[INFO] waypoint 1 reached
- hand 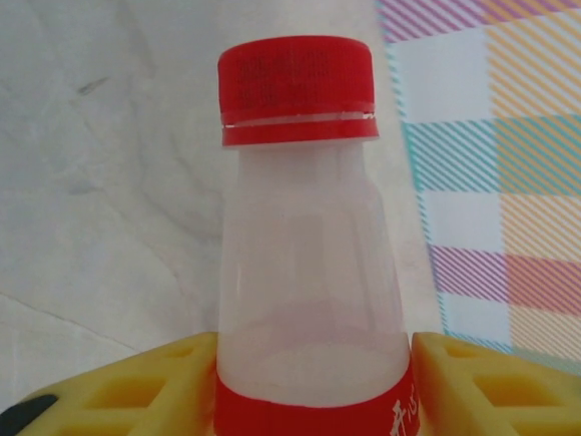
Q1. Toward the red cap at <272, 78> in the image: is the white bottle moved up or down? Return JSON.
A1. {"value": "up"}

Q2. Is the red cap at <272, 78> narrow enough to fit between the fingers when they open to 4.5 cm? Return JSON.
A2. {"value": true}

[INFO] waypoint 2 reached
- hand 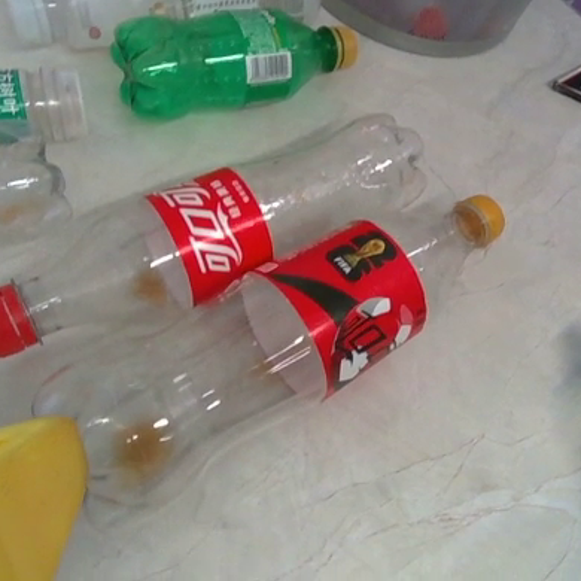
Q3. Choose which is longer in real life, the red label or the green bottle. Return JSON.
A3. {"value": "green bottle"}

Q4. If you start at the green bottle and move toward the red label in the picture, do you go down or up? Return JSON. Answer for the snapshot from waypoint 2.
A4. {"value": "down"}

